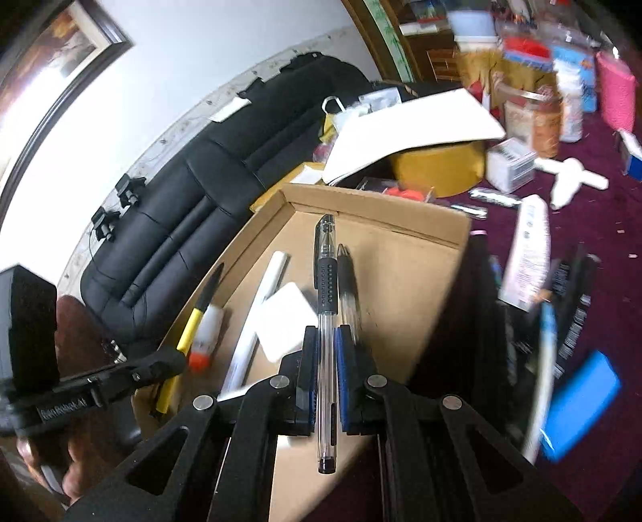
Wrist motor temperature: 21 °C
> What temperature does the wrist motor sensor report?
21 °C
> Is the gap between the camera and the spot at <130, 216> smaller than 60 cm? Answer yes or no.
no
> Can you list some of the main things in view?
Pens, cardboard box, black sofa, jars, white tube, framed picture, gripper
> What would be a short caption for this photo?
Gripper holding a pen over a cardboard box
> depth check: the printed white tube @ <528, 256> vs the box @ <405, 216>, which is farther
the box
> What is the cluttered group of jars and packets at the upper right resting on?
The jars and packets are on a table with a dark purple cover.
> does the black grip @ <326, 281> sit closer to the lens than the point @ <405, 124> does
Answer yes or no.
yes
